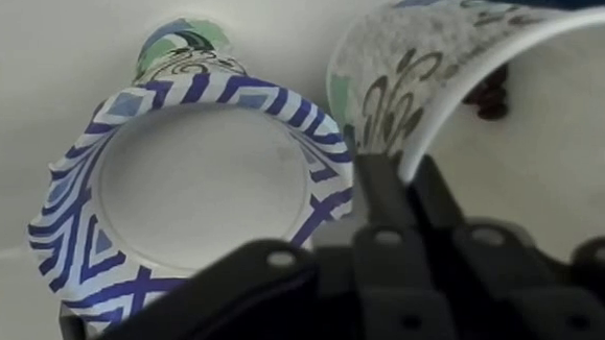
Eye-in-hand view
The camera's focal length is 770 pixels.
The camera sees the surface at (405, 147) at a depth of 16.1 centimetres.
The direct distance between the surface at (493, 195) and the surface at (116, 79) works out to 28.5 centimetres.
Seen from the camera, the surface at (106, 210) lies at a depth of 35.9 centimetres.
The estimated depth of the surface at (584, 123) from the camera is 21.1 centimetres.
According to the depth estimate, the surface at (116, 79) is 45.5 centimetres from the camera.
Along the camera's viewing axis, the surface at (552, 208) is 22.0 centimetres out.
